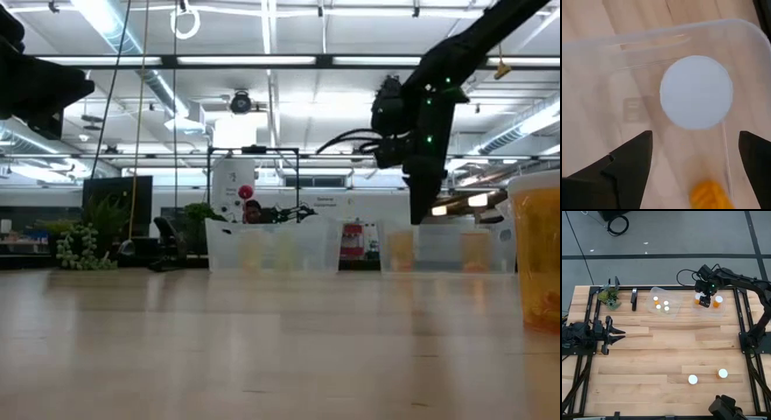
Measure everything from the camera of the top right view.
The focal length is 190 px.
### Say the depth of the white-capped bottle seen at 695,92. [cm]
Depth: 11.6cm.

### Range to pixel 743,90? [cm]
It's 18.6cm away.

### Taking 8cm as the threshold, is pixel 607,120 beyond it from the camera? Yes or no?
yes

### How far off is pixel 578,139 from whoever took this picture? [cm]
About 19.4cm.

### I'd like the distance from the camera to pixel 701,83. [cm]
I'd say 11.5cm.

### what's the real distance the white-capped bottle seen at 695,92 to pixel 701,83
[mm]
Somewhere around 6mm.

